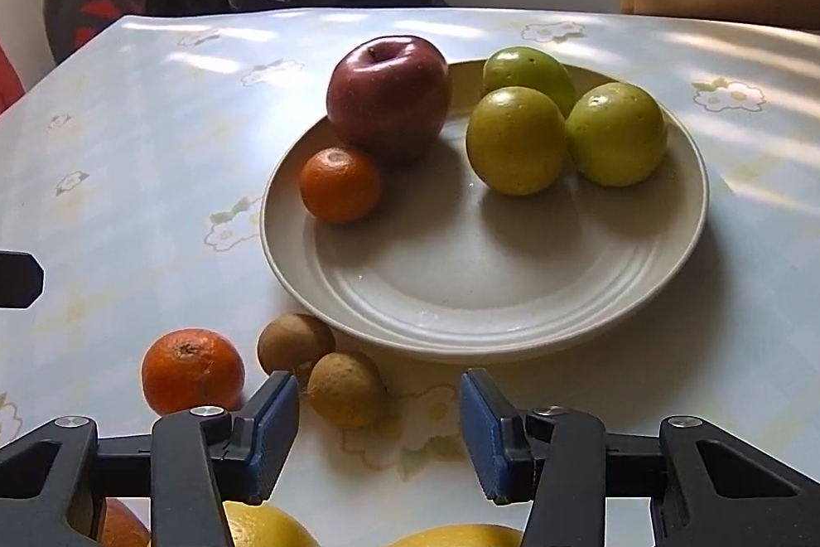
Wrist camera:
**Question:** Give your best guess for how wide the red apple is. Measure in millimetres. A rough figure will do.
**Answer:** 58

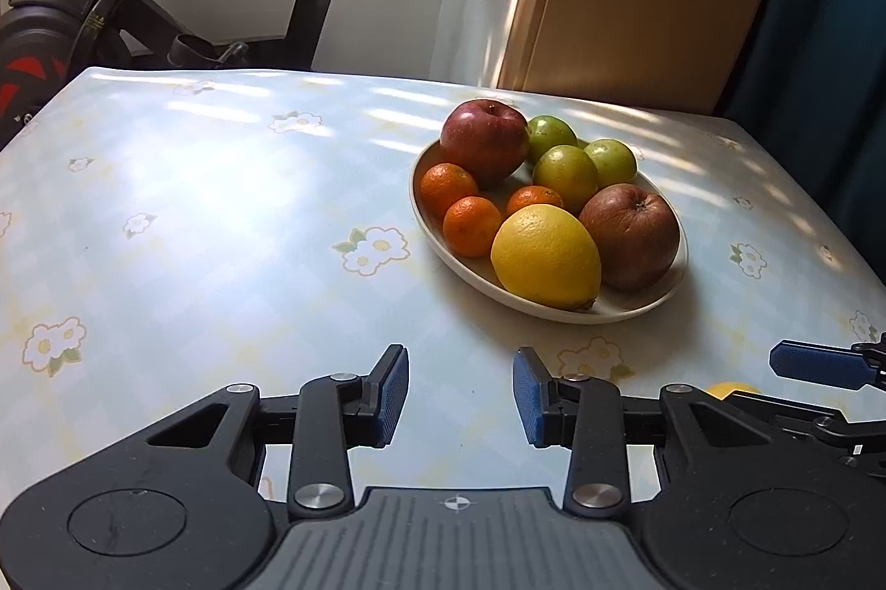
**Question:** Give your best guess for how wide the yellow lemon at (x=546, y=258) is. Measure in millimetres. A rough figure will do.
**Answer:** 61

